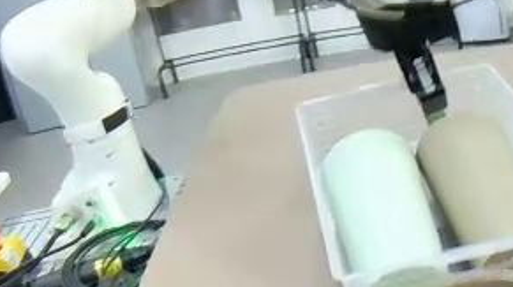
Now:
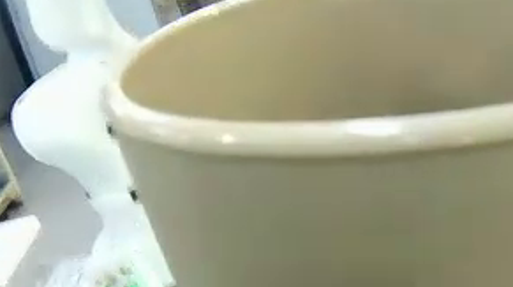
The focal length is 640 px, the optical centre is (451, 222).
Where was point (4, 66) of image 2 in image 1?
out of view
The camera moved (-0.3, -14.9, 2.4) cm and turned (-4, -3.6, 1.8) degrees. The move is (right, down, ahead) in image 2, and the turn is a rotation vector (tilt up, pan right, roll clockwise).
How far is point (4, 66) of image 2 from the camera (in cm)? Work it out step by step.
Same point in image 1: out of view, so can't triangulate
Depth ≈ 418.7 cm
